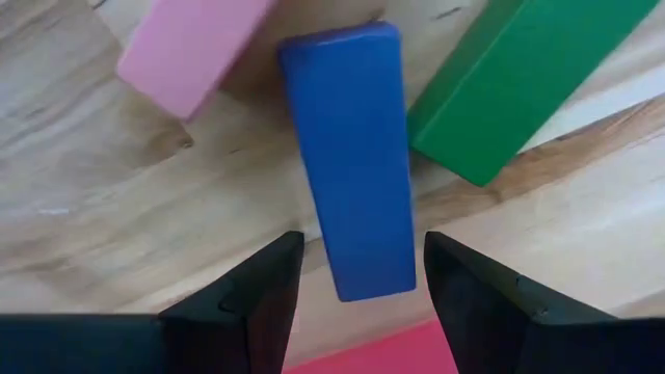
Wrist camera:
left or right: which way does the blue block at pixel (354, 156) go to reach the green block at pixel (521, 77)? right
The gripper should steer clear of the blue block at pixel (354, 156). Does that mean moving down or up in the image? down
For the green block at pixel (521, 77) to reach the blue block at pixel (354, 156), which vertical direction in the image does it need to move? down
